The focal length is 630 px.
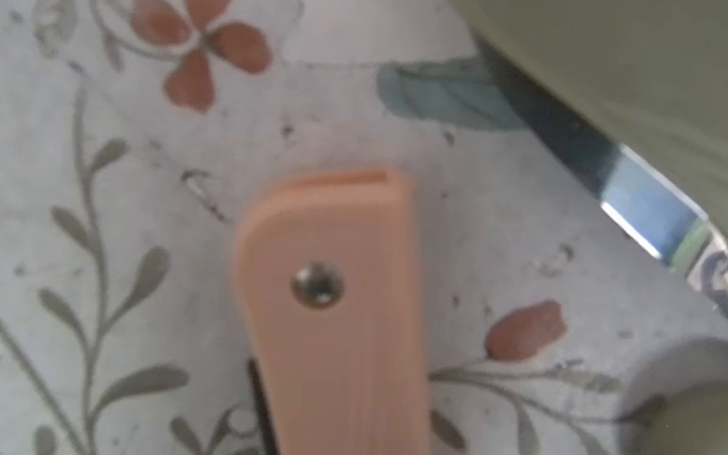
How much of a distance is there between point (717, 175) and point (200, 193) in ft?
0.20

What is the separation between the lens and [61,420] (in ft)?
0.30

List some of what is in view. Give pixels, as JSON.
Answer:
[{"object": "peach-pink fruit knife", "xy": [331, 371]}]

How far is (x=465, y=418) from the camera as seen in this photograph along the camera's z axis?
0.09 meters

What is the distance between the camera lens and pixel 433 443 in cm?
9.1

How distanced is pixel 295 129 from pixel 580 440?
0.06m

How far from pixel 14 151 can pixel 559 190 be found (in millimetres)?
67

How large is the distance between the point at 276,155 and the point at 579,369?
0.161 ft

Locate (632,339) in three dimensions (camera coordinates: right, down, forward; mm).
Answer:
(36, 14, 86)

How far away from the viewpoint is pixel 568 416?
89mm

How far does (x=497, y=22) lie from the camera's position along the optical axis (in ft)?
0.22

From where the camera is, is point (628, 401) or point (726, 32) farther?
point (628, 401)

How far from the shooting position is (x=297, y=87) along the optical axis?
0.07m

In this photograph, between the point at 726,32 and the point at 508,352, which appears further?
the point at 508,352

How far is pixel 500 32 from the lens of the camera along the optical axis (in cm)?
6.6

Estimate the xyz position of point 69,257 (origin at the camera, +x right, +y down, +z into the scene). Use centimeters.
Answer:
(-3.8, 0.3, 8.3)

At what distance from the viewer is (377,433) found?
82mm
